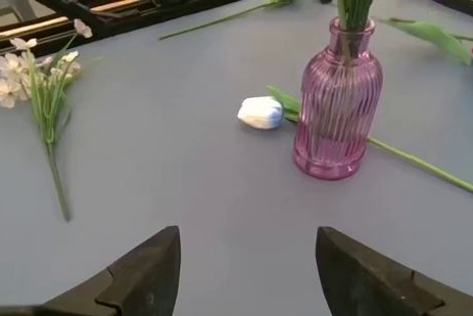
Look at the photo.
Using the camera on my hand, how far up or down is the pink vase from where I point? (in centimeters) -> 2.3 cm up
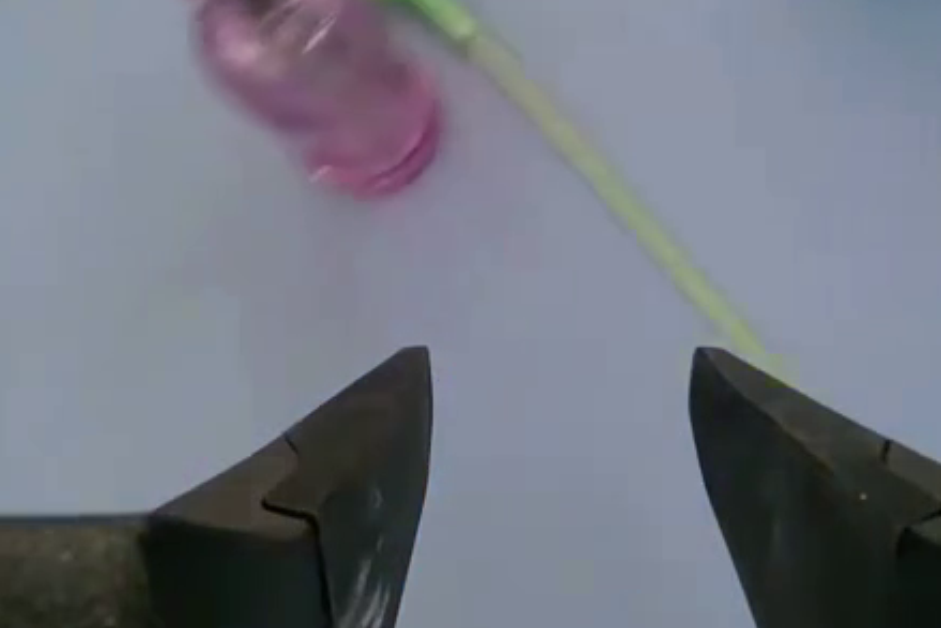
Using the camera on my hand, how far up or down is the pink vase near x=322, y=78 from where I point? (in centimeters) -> 3.2 cm up
